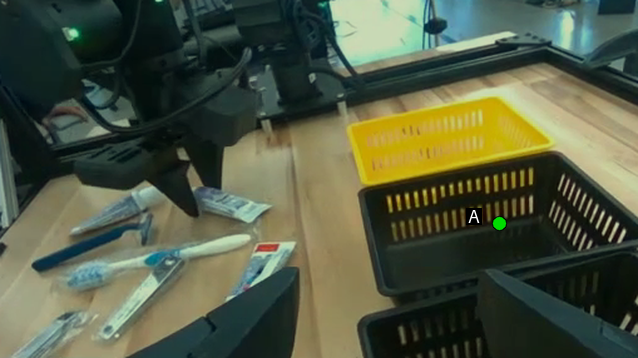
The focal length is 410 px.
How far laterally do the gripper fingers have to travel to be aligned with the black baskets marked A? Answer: Right 10.1 cm.
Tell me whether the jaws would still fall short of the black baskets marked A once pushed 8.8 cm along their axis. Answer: Yep.
